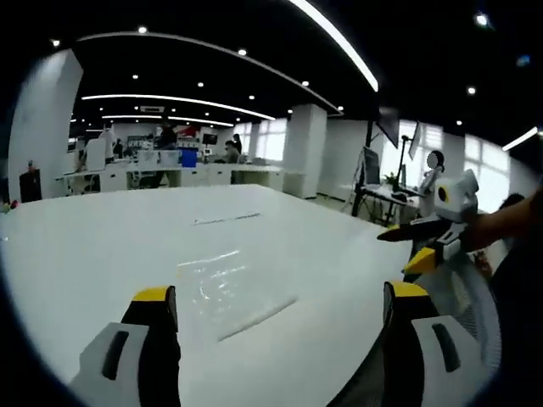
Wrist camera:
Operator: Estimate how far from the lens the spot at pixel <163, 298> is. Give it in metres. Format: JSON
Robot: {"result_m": 0.071}
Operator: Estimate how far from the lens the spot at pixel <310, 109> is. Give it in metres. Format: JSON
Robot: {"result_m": 4.344}
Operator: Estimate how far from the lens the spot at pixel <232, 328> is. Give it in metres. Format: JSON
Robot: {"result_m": 0.216}
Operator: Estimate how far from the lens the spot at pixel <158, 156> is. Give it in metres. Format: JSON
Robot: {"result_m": 1.865}
